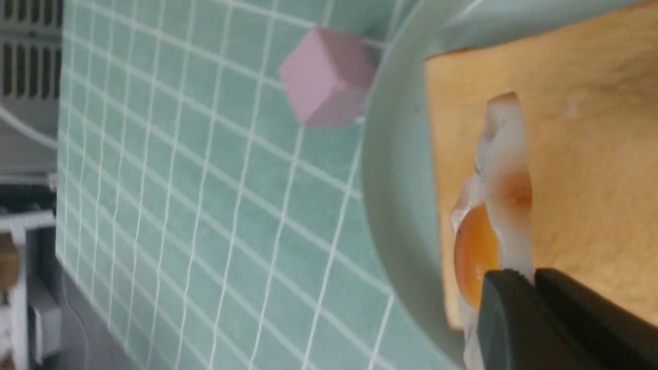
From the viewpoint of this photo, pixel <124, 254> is 20 inches away.
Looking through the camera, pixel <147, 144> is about 18 inches away.
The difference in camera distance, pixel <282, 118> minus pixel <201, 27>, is -2 inches.
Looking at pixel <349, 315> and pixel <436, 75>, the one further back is pixel <349, 315>.
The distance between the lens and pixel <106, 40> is 20 inches.
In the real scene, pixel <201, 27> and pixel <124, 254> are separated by 11 inches, point to point.
